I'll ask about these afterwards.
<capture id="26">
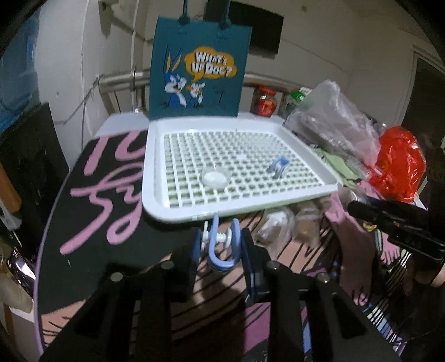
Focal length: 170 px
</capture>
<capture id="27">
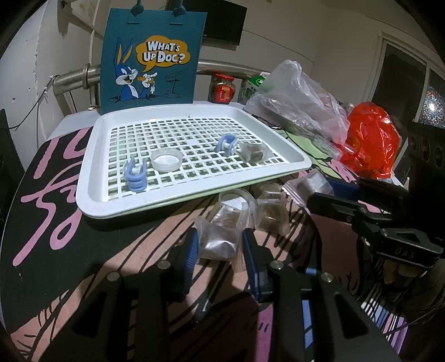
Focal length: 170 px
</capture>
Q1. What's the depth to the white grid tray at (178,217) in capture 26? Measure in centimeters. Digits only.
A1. 15.9

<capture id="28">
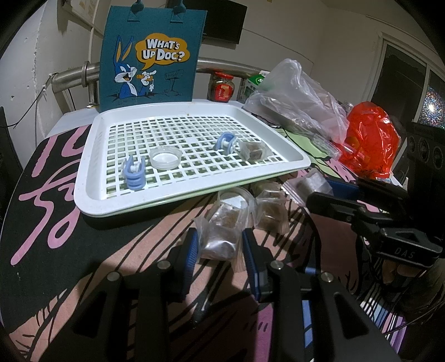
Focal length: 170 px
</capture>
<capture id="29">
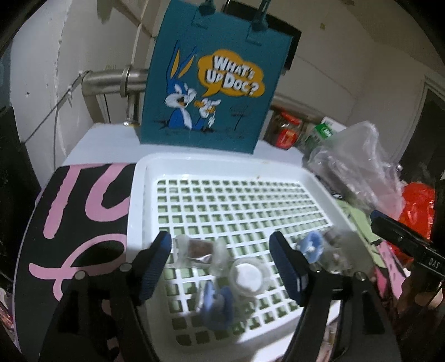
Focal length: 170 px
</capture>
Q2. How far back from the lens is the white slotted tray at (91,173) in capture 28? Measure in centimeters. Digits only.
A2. 14.6

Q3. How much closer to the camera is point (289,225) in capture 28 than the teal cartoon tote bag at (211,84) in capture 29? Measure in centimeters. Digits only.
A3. 11.5

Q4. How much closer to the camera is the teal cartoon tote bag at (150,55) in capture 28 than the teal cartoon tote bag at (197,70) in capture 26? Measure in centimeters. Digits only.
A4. 6.8

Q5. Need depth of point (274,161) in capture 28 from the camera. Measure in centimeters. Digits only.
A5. 26.5

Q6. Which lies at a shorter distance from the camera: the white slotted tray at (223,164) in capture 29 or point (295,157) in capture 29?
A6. white slotted tray at (223,164) in capture 29

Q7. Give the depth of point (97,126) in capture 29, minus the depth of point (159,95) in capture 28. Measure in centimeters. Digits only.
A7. -6.2

